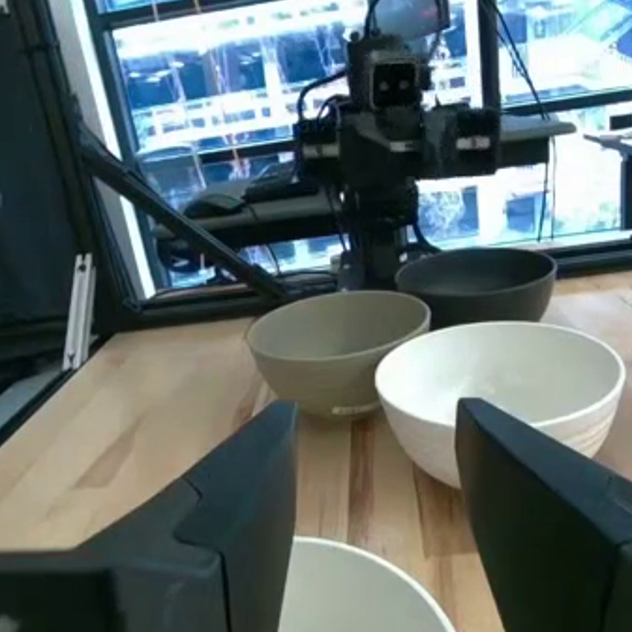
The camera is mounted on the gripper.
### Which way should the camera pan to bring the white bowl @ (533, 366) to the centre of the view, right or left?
Right

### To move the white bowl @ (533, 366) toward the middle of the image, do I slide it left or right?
Left

